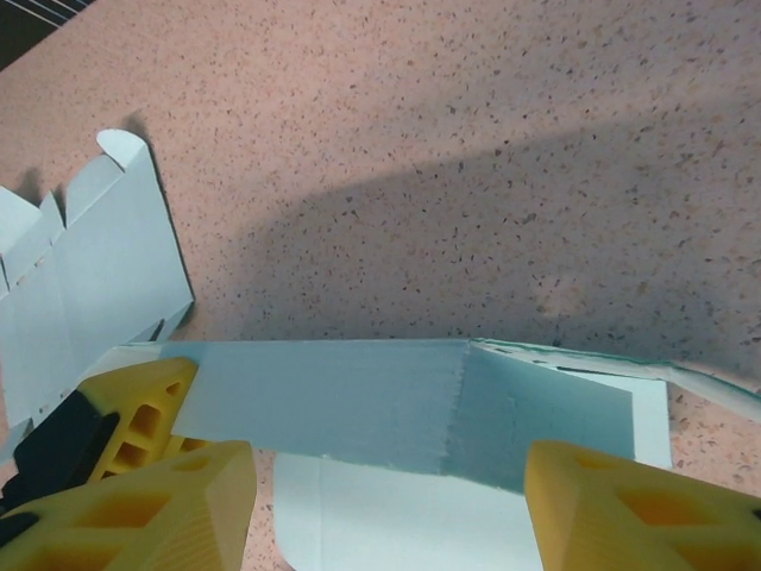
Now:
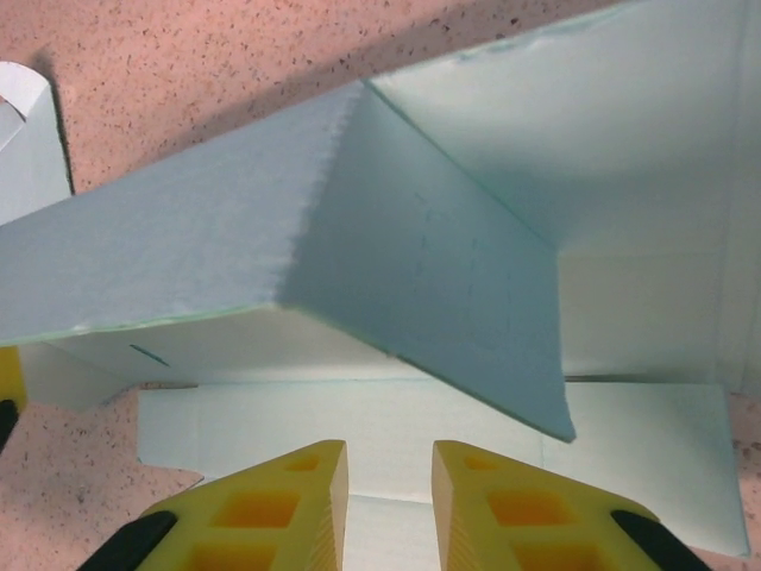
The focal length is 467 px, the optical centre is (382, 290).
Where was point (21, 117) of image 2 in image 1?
[121, 168]
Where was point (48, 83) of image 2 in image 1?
[144, 143]
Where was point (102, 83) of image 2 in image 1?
[193, 148]
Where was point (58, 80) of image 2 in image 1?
[153, 141]
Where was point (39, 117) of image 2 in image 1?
[138, 169]
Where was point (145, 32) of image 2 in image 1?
[229, 112]
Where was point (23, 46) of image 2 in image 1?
[115, 109]
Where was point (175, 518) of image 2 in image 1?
on the gripper
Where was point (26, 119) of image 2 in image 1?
[125, 170]
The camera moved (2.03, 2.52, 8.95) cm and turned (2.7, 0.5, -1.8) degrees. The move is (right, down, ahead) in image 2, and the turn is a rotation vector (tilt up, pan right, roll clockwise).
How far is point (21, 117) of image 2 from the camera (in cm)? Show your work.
Same point in image 1: (121, 168)
Lens distortion: small
With the camera's turn undone = (121, 168) rotated by (-2.7, -0.5, 1.8) degrees = (122, 183)
Shift in x = 122 - 21 = 101 px
Pixels from centre = 122 - 382 = -260 px
Depth = (focal length × move right - pixels from centre × move ahead) / shift = (467 × 2.03 - (-260) × 8.95) / 101 = (948.01 - (-2327)) / 101 = 3275.01 / 101 = 32.4 cm
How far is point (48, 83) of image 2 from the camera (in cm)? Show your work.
Same point in image 1: (144, 143)
Lens distortion: small
With the camera's turn undone = (144, 143) rotated by (-2.7, -0.5, 1.8) degrees = (147, 159)
Shift in x = 147 - 48 = 99 px
Pixels from centre = 147 - 382 = -235 px
Depth = (focal length × move right - pixels from centre × move ahead) / shift = (467 × 2.03 - (-235) × 8.95) / 99 = (948.01 - (-2103.25)) / 99 = 3051.26 / 99 = 30.8 cm
